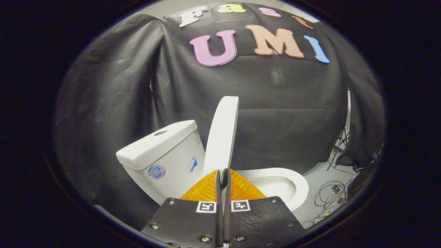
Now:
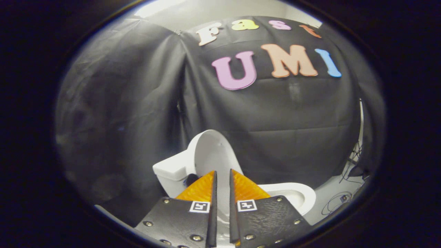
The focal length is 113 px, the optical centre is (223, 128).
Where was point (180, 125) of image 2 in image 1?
[152, 106]
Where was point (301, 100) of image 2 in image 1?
[285, 79]
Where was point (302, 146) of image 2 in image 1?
[286, 127]
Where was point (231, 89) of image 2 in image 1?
[208, 65]
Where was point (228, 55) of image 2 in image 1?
[209, 33]
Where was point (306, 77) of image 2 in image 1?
[292, 58]
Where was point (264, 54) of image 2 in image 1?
[247, 33]
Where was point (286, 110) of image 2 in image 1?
[269, 88]
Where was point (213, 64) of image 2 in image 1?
[191, 42]
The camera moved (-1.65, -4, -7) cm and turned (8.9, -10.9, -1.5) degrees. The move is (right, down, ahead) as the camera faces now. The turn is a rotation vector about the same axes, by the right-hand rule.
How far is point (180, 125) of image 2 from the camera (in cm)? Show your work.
Match in image 1: (152, 106)
Lens distortion: too large to triangulate
Depth ≈ 73.0 cm
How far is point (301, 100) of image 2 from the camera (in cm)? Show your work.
Match in image 1: (285, 79)
Lens distortion: too large to triangulate
Depth ≈ 56.8 cm
